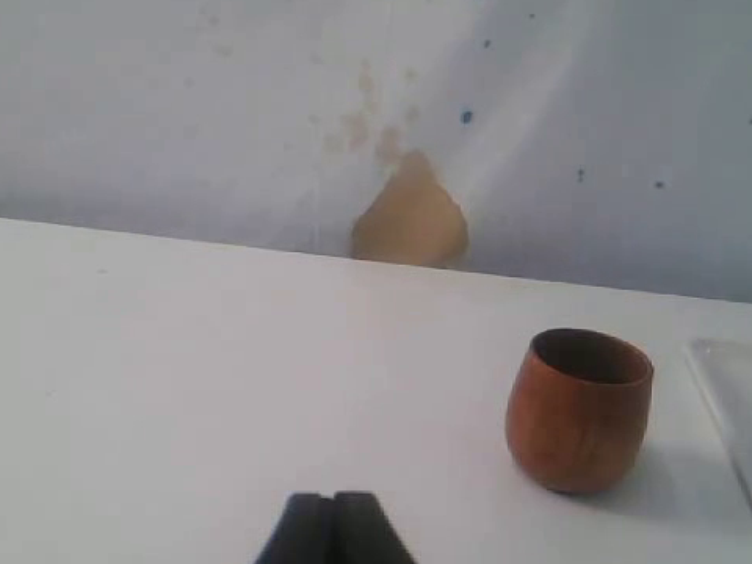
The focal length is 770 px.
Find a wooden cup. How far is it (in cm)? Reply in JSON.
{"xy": [580, 414], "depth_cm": 33.6}
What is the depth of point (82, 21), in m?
0.575
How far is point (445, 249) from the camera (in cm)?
63.7
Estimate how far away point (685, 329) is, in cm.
55.7
